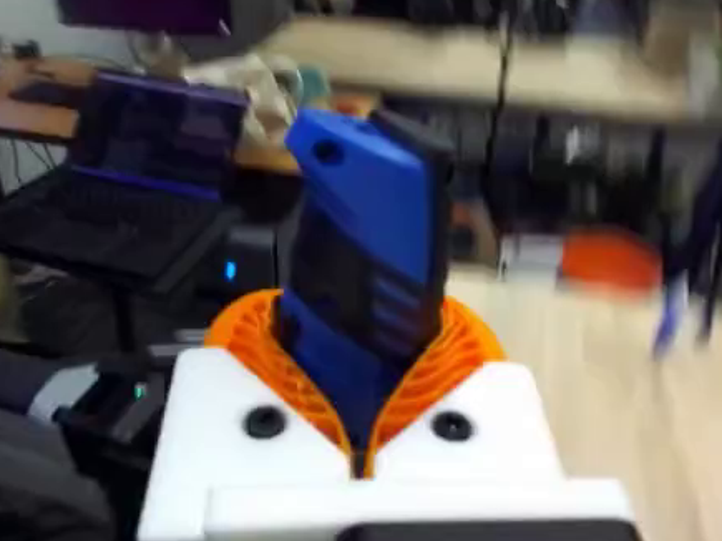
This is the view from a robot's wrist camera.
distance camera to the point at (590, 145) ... 266.3 cm
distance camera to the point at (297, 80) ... 153.7 cm
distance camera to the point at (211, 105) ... 101.9 cm
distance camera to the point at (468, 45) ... 235.7 cm
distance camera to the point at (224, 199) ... 99.3 cm
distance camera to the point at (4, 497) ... 145.3 cm
